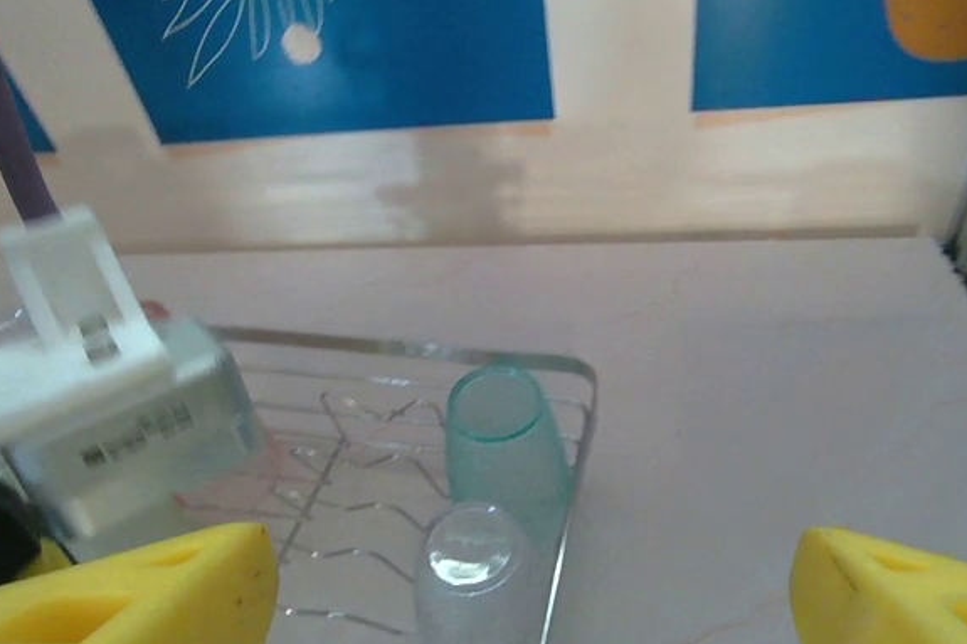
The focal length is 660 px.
How far from the tips of my gripper is the teal cup seen at x=501, y=431?

25.3 cm

